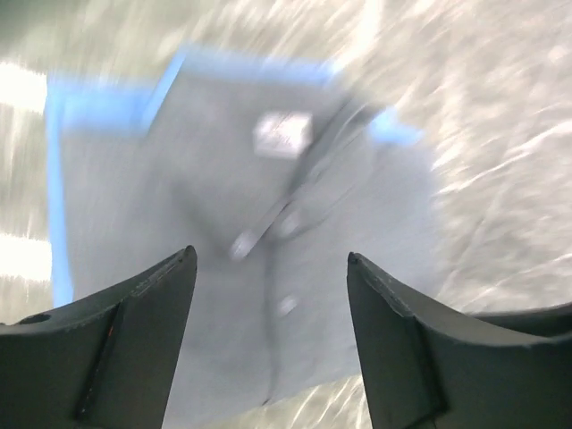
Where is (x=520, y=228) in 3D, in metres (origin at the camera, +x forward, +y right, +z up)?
(0.435, 0.296, -0.014)

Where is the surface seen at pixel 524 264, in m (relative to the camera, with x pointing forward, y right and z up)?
(0.449, 0.310, -0.062)

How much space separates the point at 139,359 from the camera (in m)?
0.093

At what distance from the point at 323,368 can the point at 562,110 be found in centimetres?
43.6

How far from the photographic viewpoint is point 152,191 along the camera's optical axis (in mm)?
236

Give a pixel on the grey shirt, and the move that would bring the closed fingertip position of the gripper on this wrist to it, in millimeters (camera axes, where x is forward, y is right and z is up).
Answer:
[224,206], offset (87, -34, 25)

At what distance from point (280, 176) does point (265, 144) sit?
1.12 inches

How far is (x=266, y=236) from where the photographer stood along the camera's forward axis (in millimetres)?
241

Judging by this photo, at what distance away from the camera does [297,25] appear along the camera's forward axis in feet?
0.922

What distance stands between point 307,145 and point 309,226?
61 millimetres

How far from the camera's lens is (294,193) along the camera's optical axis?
0.245 meters

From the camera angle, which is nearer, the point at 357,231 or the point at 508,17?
the point at 357,231

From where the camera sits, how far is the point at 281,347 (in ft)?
0.855

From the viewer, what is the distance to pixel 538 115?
417 millimetres

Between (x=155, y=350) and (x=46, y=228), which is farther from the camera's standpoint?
(x=46, y=228)

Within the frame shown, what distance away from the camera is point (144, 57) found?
24.1 cm

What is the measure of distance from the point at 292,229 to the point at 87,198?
14.2cm

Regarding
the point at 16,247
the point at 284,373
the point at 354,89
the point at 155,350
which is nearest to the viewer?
the point at 155,350

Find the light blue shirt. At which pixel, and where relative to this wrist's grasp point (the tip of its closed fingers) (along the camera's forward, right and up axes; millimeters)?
(58,179), offset (81, -144, 43)
